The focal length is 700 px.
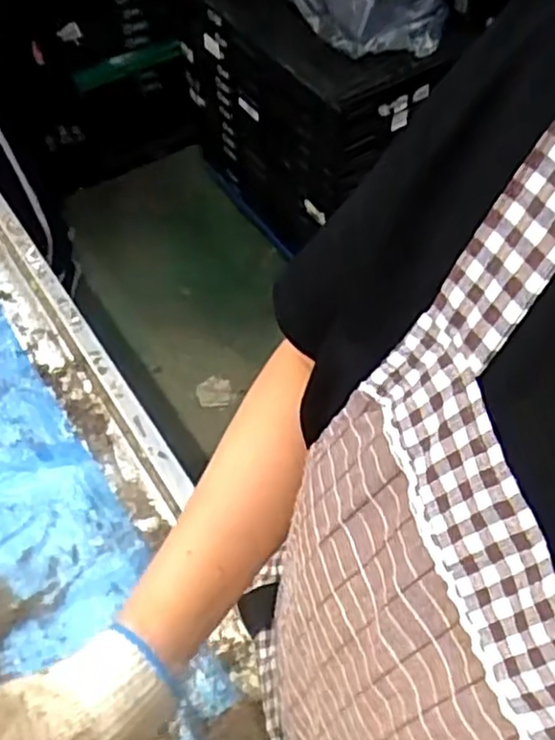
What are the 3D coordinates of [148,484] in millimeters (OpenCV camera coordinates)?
(-115, 104, 635)

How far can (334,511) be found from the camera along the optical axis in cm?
30.2

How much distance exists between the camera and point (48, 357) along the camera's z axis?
2.340 feet

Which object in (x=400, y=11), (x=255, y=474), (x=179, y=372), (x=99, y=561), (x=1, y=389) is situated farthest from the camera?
(x=179, y=372)

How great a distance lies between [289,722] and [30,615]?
0.288 metres

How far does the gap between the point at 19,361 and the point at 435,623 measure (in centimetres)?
56.2

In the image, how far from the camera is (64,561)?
595mm

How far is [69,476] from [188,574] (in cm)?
29.0

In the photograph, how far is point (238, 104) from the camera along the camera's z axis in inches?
56.40

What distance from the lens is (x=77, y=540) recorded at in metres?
0.605

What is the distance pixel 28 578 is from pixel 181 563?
10.47 inches

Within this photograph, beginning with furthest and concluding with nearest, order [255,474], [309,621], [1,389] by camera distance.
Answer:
[1,389] → [255,474] → [309,621]

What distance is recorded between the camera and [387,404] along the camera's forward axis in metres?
0.286

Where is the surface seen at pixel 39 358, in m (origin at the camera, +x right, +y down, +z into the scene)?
(-0.238, -0.011, 0.713)

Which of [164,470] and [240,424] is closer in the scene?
[240,424]

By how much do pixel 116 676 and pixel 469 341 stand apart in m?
0.231

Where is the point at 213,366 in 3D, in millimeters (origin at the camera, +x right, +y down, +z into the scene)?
(-144, -8, 1604)

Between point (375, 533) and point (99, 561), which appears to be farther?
point (99, 561)

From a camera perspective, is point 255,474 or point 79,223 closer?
point 255,474

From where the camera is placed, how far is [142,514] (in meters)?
0.622

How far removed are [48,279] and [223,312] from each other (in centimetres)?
90.9

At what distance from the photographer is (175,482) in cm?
61.5

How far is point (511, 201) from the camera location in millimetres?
239
